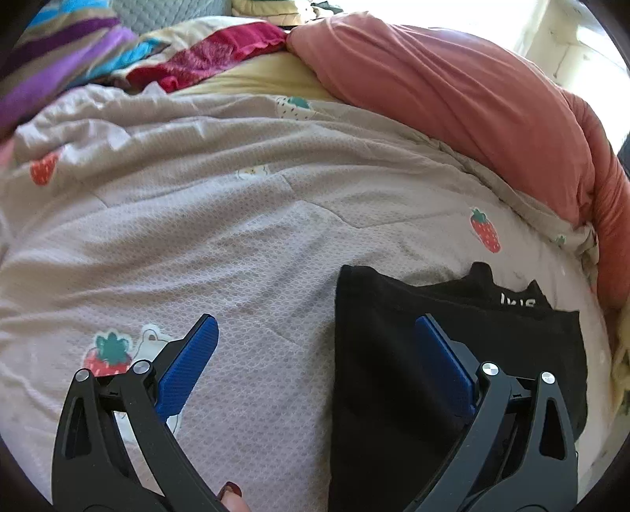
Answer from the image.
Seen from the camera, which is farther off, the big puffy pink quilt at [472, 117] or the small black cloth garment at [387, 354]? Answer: I'd go with the big puffy pink quilt.
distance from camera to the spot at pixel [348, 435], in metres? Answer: Depth: 0.109m.
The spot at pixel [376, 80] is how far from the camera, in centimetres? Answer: It's roughly 31.3cm from the lens.
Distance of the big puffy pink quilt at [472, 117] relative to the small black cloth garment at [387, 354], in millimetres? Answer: Just about 369mm.
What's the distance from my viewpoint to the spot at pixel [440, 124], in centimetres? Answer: It's roughly 31.7cm from the lens.
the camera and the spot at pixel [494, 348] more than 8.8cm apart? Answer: yes
